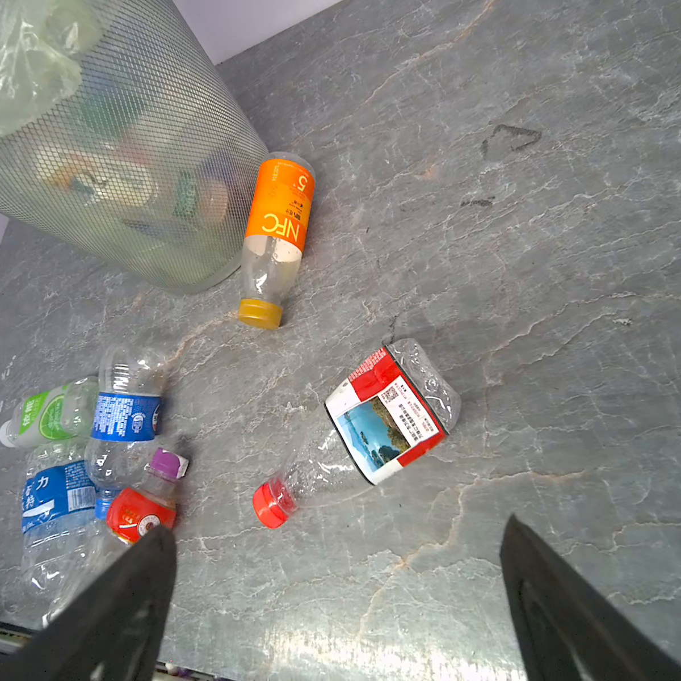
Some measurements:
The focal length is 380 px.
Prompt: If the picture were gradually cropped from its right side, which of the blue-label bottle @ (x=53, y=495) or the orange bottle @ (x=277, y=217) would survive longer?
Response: the blue-label bottle

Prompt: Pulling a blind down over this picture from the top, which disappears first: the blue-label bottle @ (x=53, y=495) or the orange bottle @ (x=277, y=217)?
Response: the orange bottle

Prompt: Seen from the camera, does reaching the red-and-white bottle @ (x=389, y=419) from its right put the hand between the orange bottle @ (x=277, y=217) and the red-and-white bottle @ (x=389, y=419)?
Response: no

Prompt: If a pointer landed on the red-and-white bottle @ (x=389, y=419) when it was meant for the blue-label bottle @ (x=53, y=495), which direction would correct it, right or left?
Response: left

